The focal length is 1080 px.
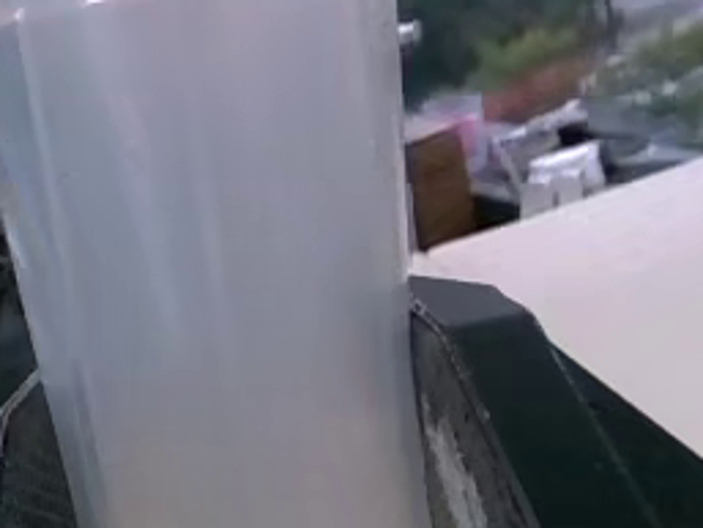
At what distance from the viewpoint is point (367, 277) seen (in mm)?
85

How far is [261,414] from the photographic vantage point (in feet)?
0.278

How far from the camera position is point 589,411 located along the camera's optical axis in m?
0.075

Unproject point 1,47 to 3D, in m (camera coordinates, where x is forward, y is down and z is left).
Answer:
(0.078, -0.016, 0.026)

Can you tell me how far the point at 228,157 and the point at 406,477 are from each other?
0.030 meters

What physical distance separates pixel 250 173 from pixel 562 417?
0.091 feet

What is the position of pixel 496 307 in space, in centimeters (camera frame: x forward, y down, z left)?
(8.9, 0.4, -1.1)

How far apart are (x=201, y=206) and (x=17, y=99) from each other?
0.016 m

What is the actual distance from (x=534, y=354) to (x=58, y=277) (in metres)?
0.037

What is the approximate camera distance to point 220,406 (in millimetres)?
84

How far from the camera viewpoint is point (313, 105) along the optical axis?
0.081 metres

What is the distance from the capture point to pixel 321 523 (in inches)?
3.47

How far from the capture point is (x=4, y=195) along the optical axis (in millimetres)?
83

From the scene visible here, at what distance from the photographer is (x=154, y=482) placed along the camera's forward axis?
86 millimetres

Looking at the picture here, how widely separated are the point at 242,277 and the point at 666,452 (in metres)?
0.032

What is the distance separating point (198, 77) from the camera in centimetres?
7.9

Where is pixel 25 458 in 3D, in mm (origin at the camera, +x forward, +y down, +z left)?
(82, 15, 25)
